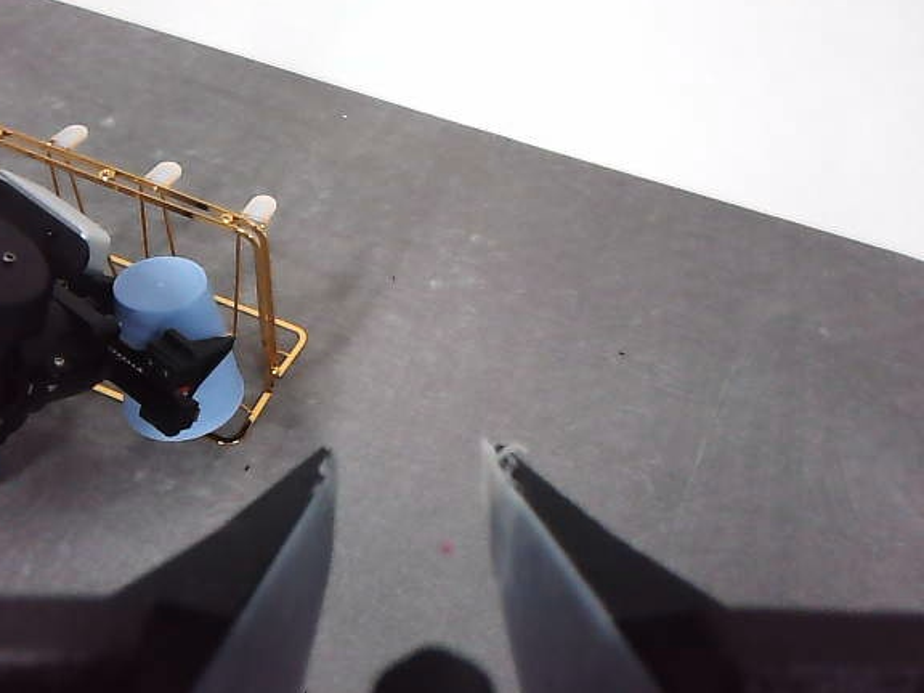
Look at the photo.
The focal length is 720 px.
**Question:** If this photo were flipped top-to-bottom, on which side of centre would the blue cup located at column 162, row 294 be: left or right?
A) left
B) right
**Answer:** A

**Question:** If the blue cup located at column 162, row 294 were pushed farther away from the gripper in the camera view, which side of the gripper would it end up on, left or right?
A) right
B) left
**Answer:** B

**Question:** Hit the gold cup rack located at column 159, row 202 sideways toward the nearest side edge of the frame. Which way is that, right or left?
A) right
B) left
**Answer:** B

